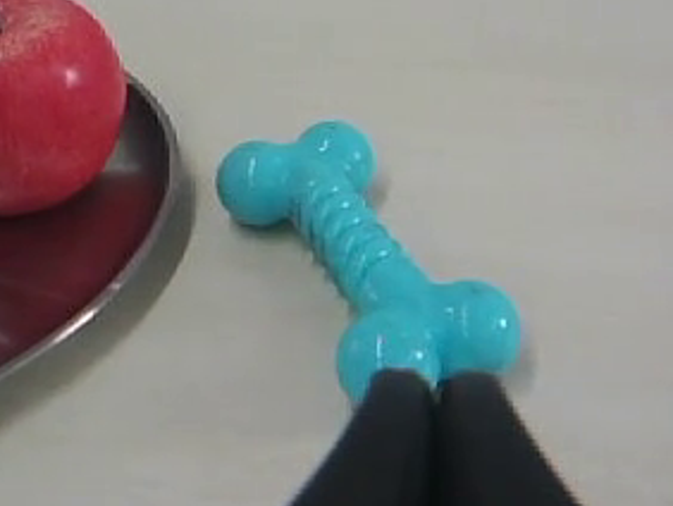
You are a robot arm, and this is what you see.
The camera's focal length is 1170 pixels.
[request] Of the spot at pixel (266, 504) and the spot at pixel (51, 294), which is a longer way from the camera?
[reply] spot at pixel (51, 294)
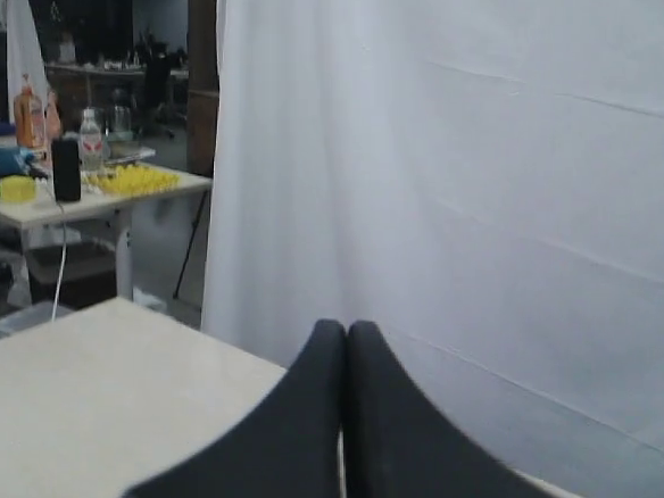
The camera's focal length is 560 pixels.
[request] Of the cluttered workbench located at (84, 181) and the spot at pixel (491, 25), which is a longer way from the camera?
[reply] cluttered workbench located at (84, 181)
